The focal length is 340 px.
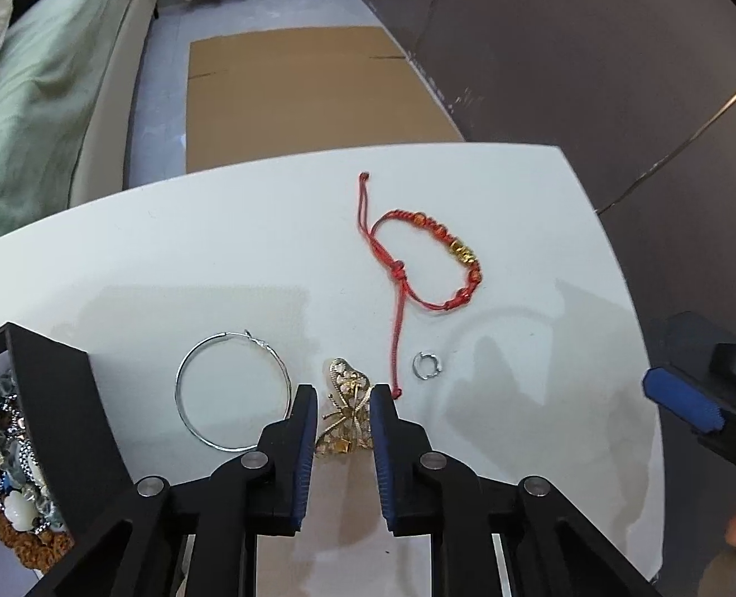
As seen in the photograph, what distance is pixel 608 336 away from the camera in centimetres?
17.8

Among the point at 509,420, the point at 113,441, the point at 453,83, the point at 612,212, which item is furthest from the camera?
the point at 453,83

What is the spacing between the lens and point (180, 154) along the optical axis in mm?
647

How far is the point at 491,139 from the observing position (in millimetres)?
729

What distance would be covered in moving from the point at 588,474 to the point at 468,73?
2.885ft

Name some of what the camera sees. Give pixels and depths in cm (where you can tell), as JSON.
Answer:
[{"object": "gold butterfly brooch", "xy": [346, 414], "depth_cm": 13.7}, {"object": "white table", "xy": [227, 253], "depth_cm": 14.8}, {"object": "small silver ring", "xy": [427, 367]}, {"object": "large silver hoop", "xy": [231, 389]}, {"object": "red cord bracelet", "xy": [427, 259]}, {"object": "dark wall", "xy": [589, 58]}]

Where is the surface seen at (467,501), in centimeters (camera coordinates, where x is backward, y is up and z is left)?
(-6.4, -4.4, -2.3)

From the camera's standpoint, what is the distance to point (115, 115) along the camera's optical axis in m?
0.44

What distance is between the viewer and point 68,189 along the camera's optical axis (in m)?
0.29

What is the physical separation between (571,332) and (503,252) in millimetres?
62

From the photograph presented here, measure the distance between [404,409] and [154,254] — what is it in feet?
0.45

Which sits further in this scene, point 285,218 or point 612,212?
point 612,212

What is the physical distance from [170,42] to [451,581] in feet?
4.44

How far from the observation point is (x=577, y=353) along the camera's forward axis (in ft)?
0.56

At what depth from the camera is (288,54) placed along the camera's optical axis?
0.82 meters

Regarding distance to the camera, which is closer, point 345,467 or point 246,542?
point 246,542

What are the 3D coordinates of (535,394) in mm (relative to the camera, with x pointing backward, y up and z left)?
(-158, -49, -87)

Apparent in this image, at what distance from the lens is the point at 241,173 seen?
0.532 feet
